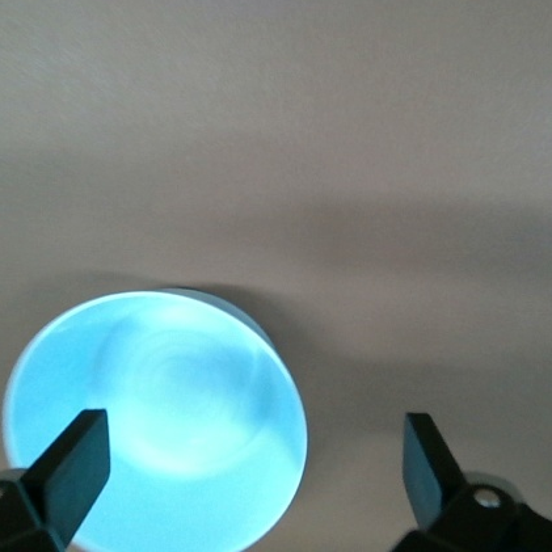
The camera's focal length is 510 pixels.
For alignment with the blue bowl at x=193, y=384, is a left correction of the hand required? Answer yes or no.

Yes.

Checking: how far is the blue bowl from my camera right now?

0.232 m.

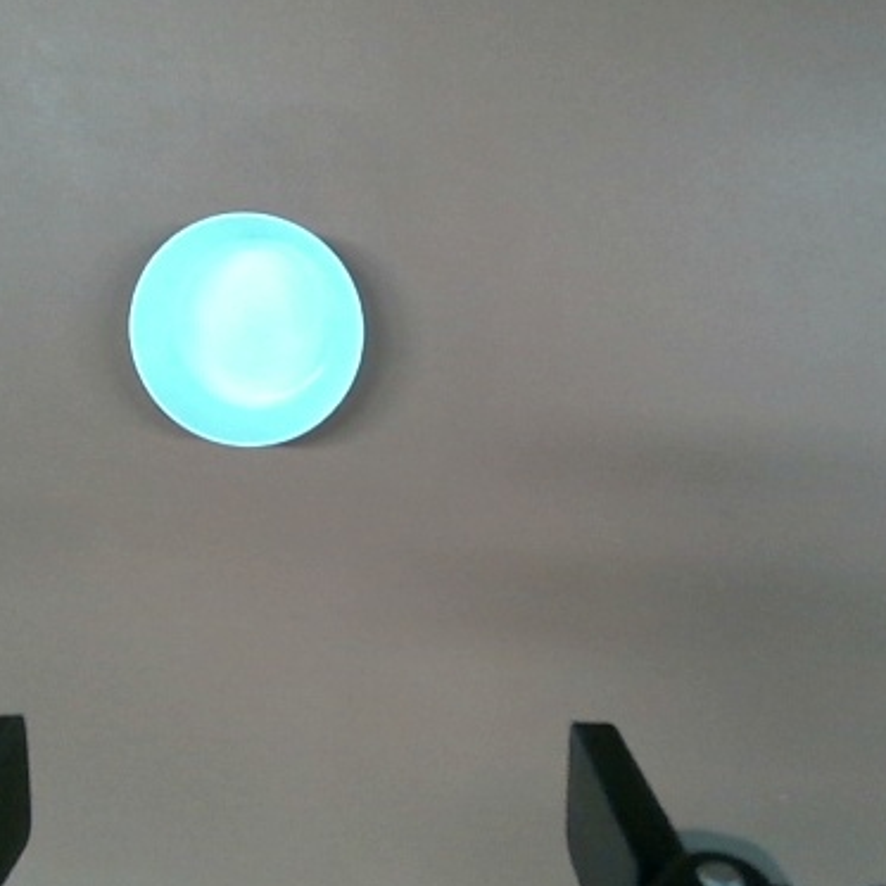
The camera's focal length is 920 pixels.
For alignment with the blue bowl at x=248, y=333, is a left correction of the hand required? Answer yes or no.

Yes.

Checking: how far is the blue bowl from my camera right now?

0.505 m.

